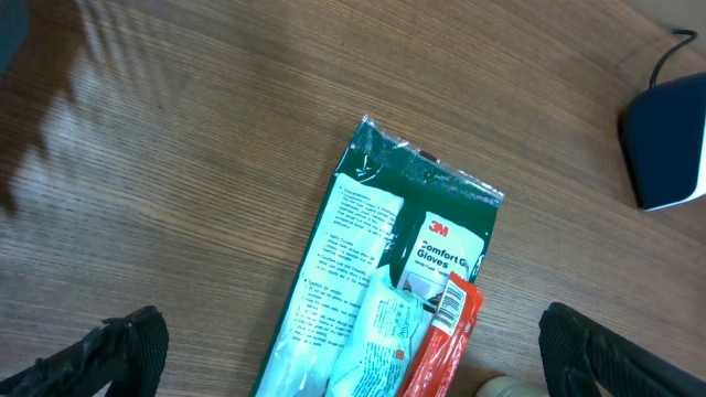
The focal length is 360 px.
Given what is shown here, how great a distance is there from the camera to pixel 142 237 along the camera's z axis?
21.8cm

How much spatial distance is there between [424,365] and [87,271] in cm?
20.5

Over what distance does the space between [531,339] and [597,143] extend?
0.681 feet

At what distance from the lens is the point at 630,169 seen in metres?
0.369

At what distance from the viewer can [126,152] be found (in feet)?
0.727

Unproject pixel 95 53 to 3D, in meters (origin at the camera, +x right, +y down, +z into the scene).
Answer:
(-0.164, -0.092, 0.223)

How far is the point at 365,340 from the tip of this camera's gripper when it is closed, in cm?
13.2

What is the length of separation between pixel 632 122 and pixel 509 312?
0.759 ft

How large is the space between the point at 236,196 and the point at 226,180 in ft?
0.042

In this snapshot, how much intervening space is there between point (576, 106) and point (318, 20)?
26.7 centimetres

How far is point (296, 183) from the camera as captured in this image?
0.254 m

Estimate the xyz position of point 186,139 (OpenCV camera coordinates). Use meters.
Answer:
(-0.110, -0.039, 0.234)

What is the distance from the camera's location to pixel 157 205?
0.223 meters

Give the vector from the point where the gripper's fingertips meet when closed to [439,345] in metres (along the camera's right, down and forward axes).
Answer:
(0.053, 0.056, 0.124)

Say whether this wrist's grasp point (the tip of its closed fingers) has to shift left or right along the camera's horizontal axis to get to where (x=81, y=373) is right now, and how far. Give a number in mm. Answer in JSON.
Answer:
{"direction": "left", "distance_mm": 49}

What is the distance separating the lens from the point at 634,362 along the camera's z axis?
6.6 centimetres

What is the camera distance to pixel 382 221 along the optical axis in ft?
0.835

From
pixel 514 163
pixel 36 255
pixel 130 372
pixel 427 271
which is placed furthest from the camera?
pixel 514 163

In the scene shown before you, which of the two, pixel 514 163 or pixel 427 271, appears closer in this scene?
pixel 427 271

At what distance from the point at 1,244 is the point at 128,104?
0.104m

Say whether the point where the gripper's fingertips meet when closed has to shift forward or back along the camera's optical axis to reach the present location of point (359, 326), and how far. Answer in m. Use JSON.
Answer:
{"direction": "forward", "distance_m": 0.127}

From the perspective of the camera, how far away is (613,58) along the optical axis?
0.386 m

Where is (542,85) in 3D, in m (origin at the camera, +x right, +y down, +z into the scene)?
(0.182, -0.111, 0.345)

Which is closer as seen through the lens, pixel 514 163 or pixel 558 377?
pixel 558 377

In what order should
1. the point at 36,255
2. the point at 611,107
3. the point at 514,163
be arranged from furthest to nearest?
1. the point at 611,107
2. the point at 514,163
3. the point at 36,255

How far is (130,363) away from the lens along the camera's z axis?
0.078 m

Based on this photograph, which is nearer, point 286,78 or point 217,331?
point 217,331
